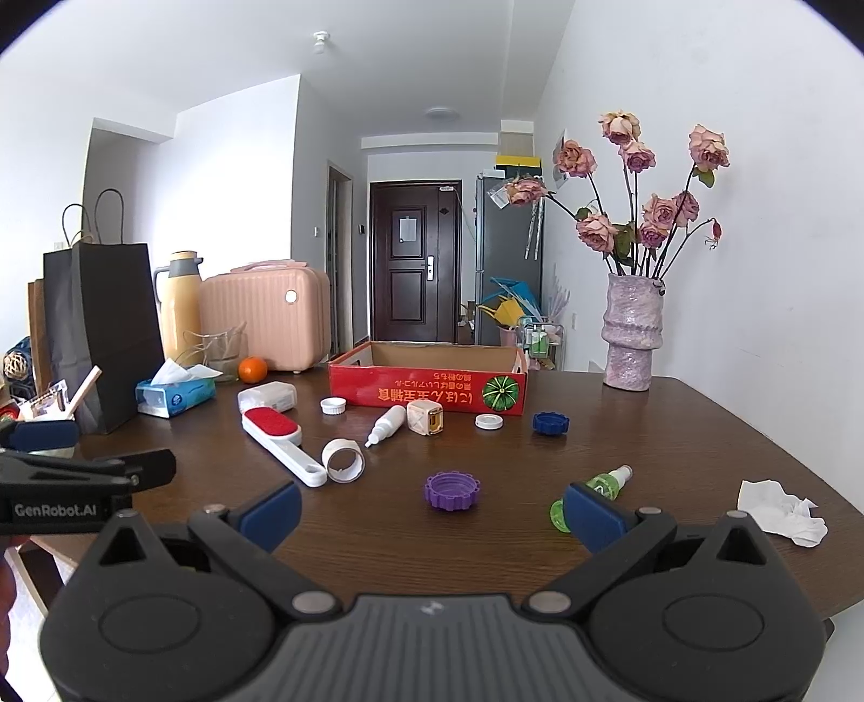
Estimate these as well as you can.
Q1. Sweeping the tape roll away from the blue cap at (547, 423) means moving it which way in the image, right or left?
A1. left

Q2. To bring the white dropper bottle at (391, 420) horizontally closer to the blue cap at (547, 423), is moving it leftward in the image the wrong way?
A2. yes

Q3. In a top-bottom mirrored copy of this photo, which side shows the green spray bottle at (610, 481), right or left?
A3. right

Q4. In a mirrored copy of this image, which would be further right, the green spray bottle at (610, 481) or the white dropper bottle at (391, 420)?
A4. the white dropper bottle

